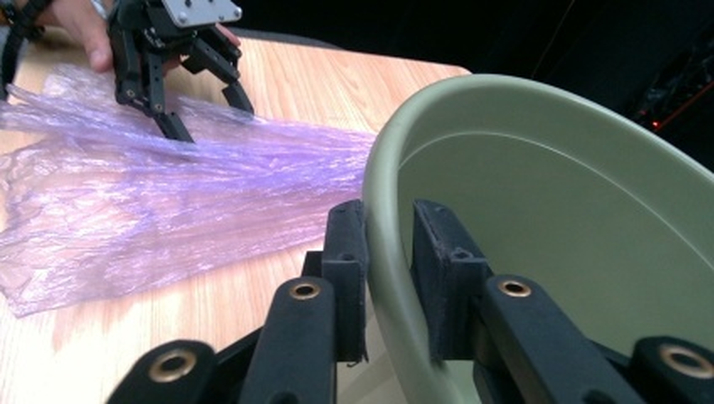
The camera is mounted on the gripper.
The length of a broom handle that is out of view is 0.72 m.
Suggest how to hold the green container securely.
Grip it firmly by its rim with one finger on each side of the wall.
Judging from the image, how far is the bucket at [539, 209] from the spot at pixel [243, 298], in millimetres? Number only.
216
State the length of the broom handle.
The broom handle is 0.72 m long.
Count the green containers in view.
One green container.
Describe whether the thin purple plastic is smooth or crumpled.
The thin purple plastic is crumpled and wrinkled.
